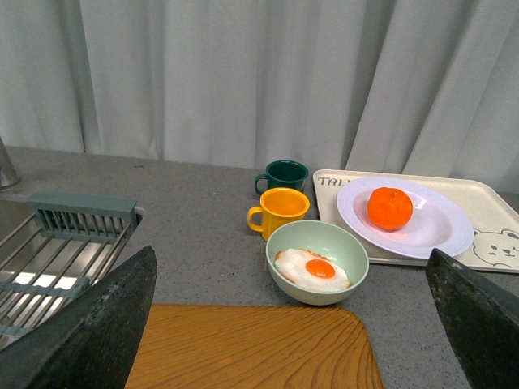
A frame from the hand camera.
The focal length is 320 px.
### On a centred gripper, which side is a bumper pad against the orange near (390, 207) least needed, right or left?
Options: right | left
left

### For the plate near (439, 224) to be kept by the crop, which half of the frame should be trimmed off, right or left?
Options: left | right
left

